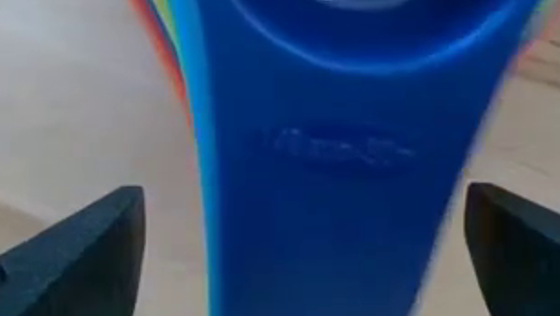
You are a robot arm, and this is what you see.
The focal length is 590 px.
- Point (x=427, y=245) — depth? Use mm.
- 101 mm
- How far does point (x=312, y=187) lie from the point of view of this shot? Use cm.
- 9.6 cm
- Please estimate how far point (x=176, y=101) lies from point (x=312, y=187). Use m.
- 0.079 m
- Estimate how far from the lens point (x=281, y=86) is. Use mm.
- 89 mm
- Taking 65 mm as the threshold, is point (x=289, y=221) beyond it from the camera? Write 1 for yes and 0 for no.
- 1
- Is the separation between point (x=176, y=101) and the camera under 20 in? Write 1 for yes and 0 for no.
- 1
